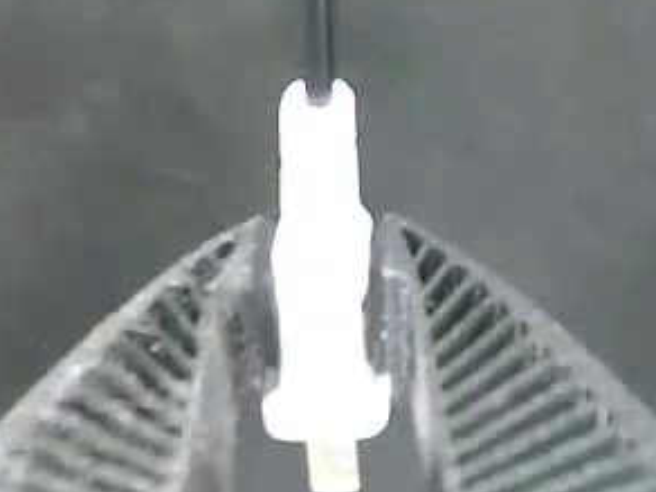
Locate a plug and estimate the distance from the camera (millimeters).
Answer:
(317, 266), 127 millimeters

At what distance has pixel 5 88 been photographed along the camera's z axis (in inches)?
8.95

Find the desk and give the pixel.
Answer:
(25,108)

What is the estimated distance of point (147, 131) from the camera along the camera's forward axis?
0.227m

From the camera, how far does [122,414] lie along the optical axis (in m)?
0.099

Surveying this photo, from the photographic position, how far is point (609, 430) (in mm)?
94

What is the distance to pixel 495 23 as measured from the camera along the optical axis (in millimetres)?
226

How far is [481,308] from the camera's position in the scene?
0.112 m

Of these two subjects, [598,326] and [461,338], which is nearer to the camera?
[461,338]

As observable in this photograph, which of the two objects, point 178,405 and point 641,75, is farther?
point 641,75

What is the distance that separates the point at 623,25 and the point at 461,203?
0.182 ft

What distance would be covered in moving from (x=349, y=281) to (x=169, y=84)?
113 millimetres

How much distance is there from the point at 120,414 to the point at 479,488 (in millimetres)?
34

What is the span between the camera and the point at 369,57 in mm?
226

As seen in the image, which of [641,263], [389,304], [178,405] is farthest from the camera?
[641,263]

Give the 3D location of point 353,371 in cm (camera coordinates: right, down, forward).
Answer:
(0.3, 1.5, 12.7)

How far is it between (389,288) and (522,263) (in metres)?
0.108

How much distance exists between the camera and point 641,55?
22.6 centimetres

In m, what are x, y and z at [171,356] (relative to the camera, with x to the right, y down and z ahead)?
(-0.016, 0.011, 0.108)
